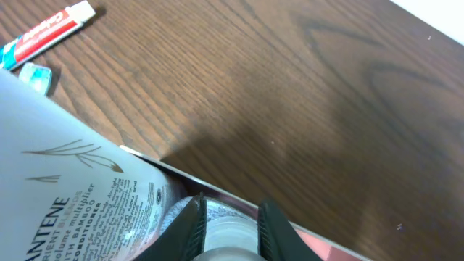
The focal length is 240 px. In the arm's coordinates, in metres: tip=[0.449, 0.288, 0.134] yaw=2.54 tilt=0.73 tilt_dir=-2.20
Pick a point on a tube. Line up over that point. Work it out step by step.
Tube: pixel (67, 21)
Where the gripper would land: (227, 207)
Gap right in the picture ≈ -0.176 m
Gap up in the picture ≈ 0.191 m
Picture right, in the arm's axes = (cos(yaw), sin(yaw)) = (cos(2.54), sin(2.54)) = (-0.824, 0.566)
Picture up, in the arm's axes = (-sin(yaw), cos(yaw)) = (-0.566, -0.824)
Move = gap right * picture right + gap up * picture up = -0.176 * (-0.824, 0.566) + 0.191 * (-0.566, -0.824) = (0.037, -0.257) m
New position = tip + move = (0.449, 0.288) + (0.037, -0.257) = (0.486, 0.031) m
Length of the move = sqrt(0.037^2 + (-0.257)^2) = 0.260 m
Lined up already (within 0.02 m)? 0.260 >= 0.02, so no
